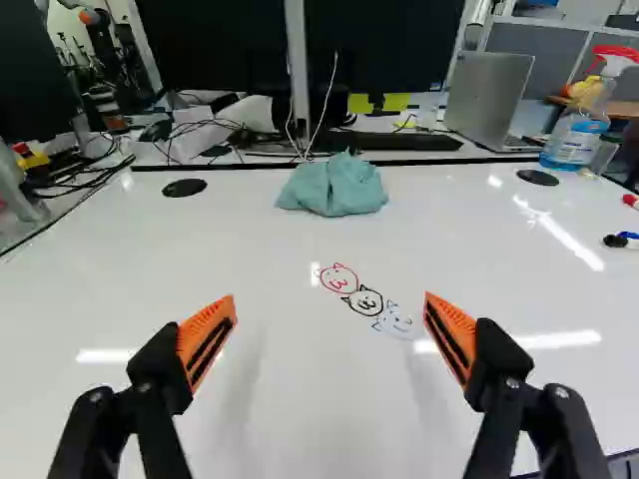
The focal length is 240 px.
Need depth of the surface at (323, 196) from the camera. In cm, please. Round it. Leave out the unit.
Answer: 44
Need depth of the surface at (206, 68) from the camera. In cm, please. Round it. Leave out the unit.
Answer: 61
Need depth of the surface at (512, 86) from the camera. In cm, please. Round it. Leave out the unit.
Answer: 58
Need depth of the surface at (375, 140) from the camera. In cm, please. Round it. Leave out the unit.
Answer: 68
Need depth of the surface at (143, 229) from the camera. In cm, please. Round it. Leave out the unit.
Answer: 40
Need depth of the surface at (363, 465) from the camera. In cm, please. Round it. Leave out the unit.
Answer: 17
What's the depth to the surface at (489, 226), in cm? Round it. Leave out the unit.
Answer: 41
